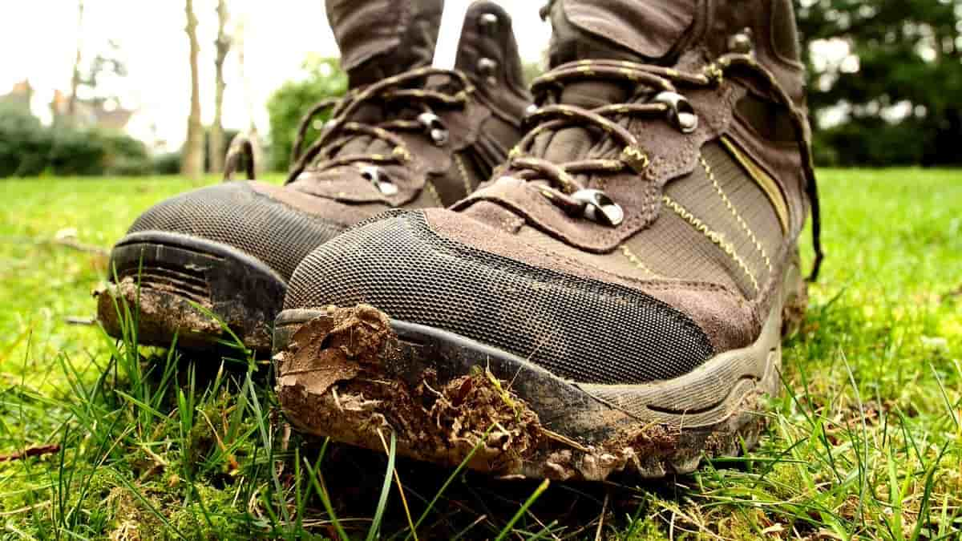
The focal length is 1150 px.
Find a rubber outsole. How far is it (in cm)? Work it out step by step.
Location: (516, 398)
Edges: (278, 379), (763, 417)
Apparent size = √((763 − 278)² + (417 − 379)²) = 486 px
Real size ≈ 15.7 cm
Distance from the camera = focal length × real size / apparent size = 1150 × 15.7 / 486 = 37.2 cm
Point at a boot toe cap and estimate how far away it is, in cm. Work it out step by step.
Location: (502, 304)
Edges: (309, 255), (710, 356)
Apparent size = √((710 − 309)² + (356 − 255)²) = 414 px
Real size ≈ 14.1 cm
Distance from the camera = focal length × real size / apparent size = 1150 × 14.1 / 414 = 39.2 cm
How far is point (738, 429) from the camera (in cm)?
43.2
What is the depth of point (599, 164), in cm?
46.2
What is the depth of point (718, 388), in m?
0.43
